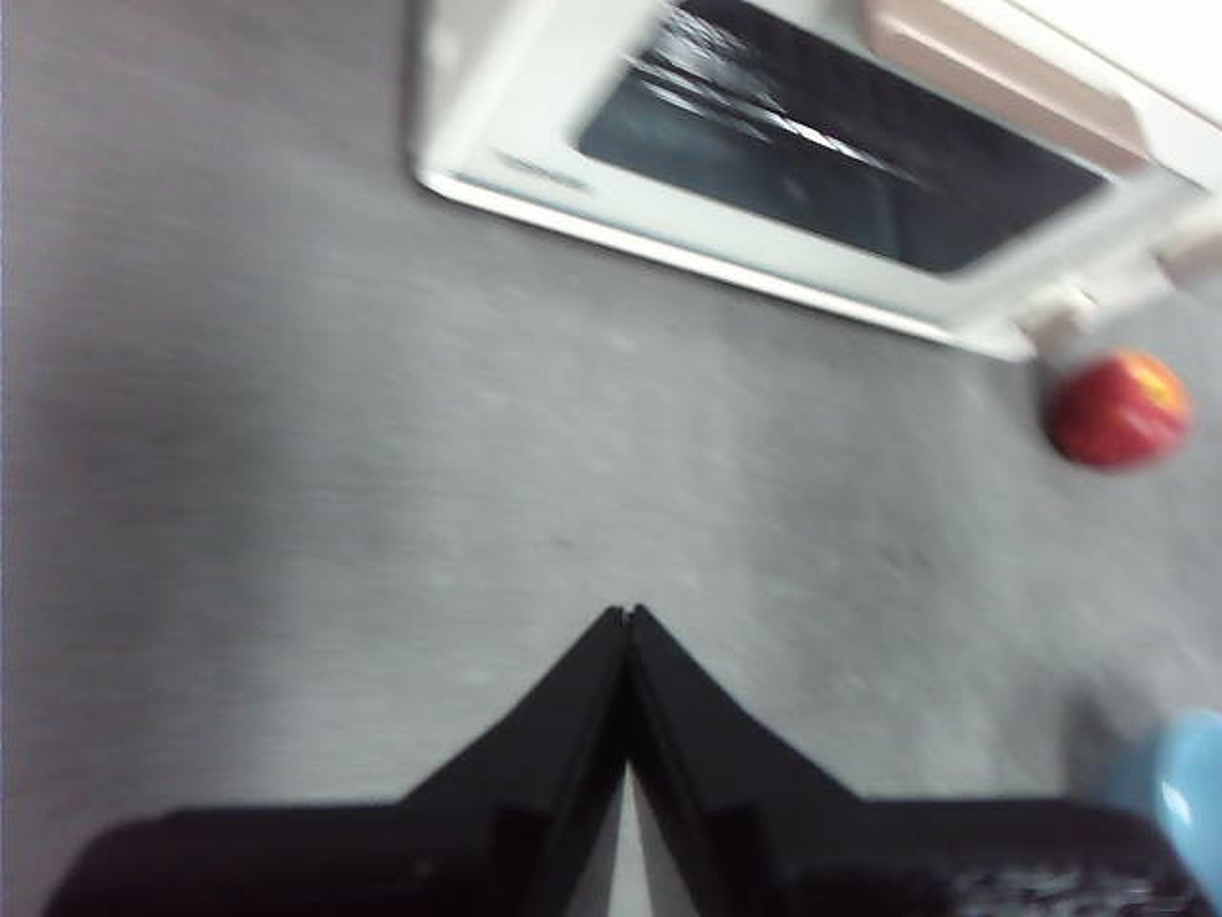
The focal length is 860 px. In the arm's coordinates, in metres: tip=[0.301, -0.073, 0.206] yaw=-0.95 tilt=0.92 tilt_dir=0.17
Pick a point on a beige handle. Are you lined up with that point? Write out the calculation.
Beige handle: pixel (1005, 75)
Where the gripper would land if lowered straight down: (329, 765)
Offset right in the image ≈ 0.137 m
Offset up in the image ≈ 0.193 m
Image right, in the arm's axes = (cos(yaw), sin(yaw)) = (cos(-0.95), sin(-0.95)) = (0.582, -0.813)
Image up, in the arm's axes = (-sin(yaw), cos(yaw)) = (0.813, 0.582)
Move = offset right × image right + offset up × image up = 0.137 × (0.582, -0.813) + 0.193 × (0.813, 0.582) = (0.237, 0.001) m
Goal = tip + move = (0.301, -0.073) + (0.237, 0.001) = (0.538, -0.072) m
Length of the move = √(0.237² + 0.001²) = 0.237 m
Lined up (within 0.02 m)? 0.237 ≥ 0.02, so no
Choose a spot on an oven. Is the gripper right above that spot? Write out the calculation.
Oven: pixel (556, 134)
Where the gripper would land if lowered straight down: (329, 765)
Offset right in the image ≈ 0.035 m
Offset up in the image ≈ 0.221 m
Image right, in the arm's axes = (cos(yaw), sin(yaw)) = (cos(-0.95), sin(-0.95)) = (0.582, -0.813)
Image up, in the arm's axes = (-sin(yaw), cos(yaw)) = (0.813, 0.582)
Move = offset right × image right + offset up × image up = 0.035 × (0.582, -0.813) + 0.221 × (0.813, 0.582) = (0.200, 0.100) m
Goal = tip + move = (0.301, -0.073) + (0.200, 0.100) = (0.501, 0.027) m
Length of the move = √(0.200² + 0.100²) = 0.224 m
Lined up (within 0.02 m)? 0.224 ≥ 0.02, so no
